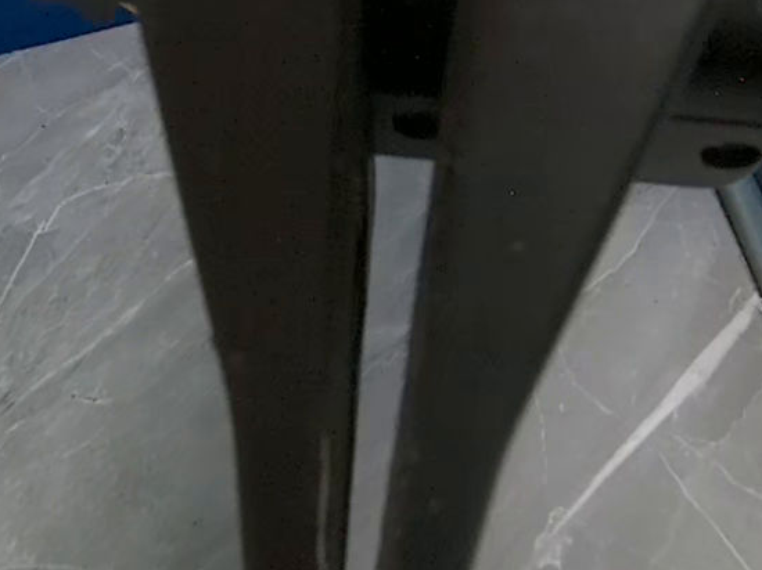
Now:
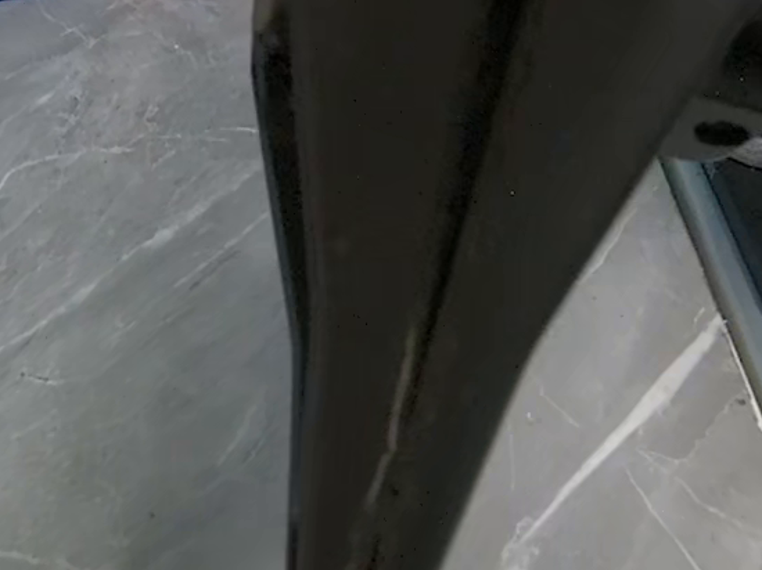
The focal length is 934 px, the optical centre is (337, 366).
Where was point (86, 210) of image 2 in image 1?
[132, 236]
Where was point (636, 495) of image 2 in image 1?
[670, 480]
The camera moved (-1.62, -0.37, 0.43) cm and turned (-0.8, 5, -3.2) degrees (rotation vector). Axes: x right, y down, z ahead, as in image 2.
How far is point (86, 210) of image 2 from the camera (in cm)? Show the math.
In image 1: (132, 236)
Lens distortion: small, but non-square pixels can throw off triangulation
Depth ~ 40.6 cm
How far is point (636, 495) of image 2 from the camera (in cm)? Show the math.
In image 1: (670, 480)
Lens distortion: small, but non-square pixels can throw off triangulation
Depth ~ 26.4 cm
